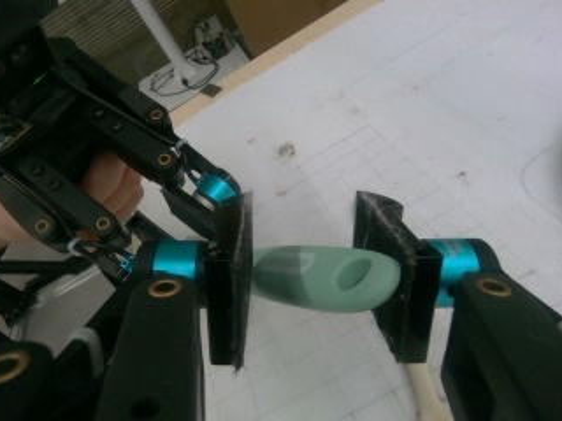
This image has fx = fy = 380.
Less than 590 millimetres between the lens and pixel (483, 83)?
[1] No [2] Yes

2

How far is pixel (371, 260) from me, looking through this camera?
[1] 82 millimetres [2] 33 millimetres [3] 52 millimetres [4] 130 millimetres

1

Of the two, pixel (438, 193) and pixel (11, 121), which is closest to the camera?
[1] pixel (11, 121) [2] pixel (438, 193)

1

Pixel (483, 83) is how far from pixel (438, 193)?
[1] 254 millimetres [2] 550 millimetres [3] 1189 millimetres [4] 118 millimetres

4

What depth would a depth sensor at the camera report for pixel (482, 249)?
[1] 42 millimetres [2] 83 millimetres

2

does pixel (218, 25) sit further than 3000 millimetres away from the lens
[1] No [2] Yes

1

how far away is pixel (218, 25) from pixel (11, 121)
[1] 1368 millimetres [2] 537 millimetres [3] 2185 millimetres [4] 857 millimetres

3

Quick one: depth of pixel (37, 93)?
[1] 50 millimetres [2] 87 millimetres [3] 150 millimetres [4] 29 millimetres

3

